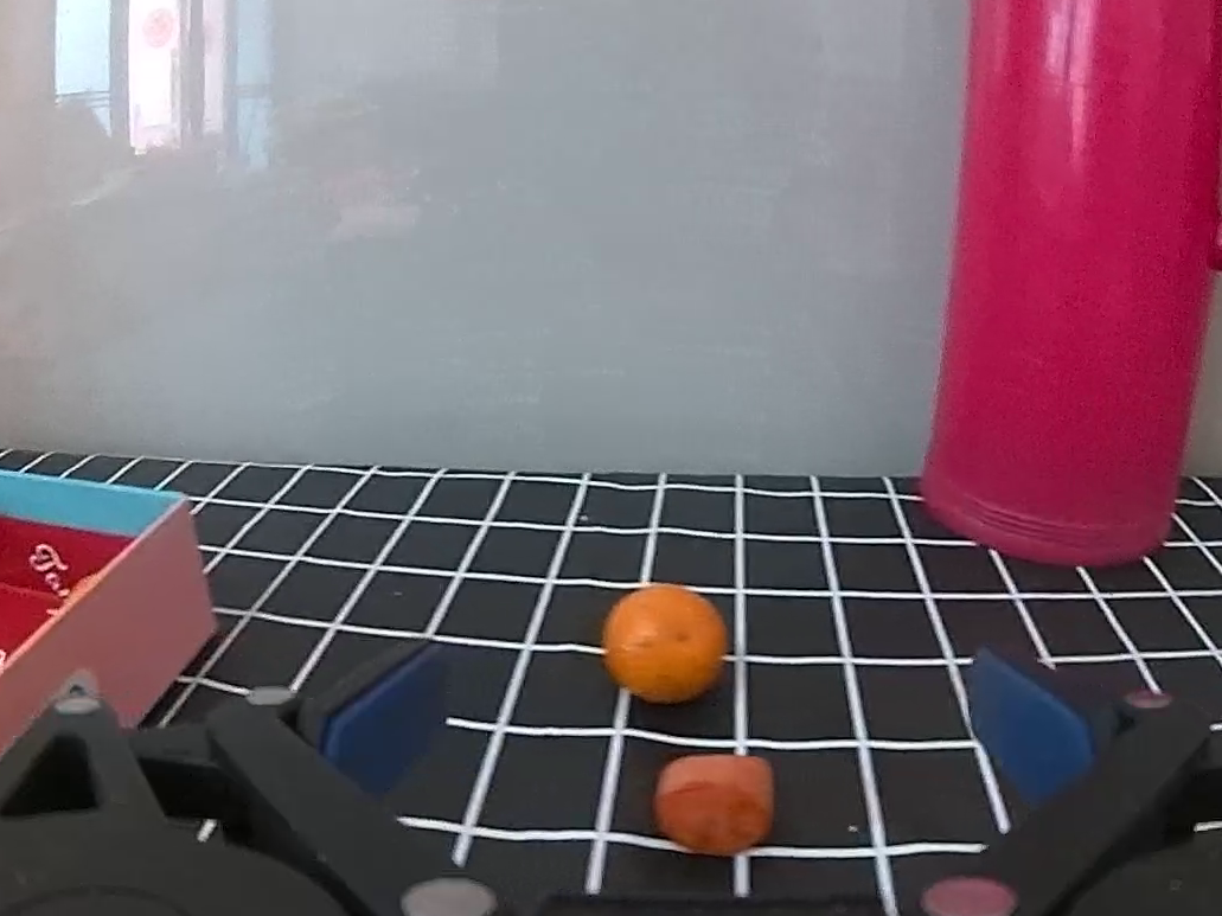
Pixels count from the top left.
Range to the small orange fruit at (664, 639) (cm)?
26.9
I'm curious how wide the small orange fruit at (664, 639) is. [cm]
3.9
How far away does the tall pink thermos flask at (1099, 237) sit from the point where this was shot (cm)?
33.6
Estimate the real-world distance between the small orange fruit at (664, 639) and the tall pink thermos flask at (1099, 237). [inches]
9.4
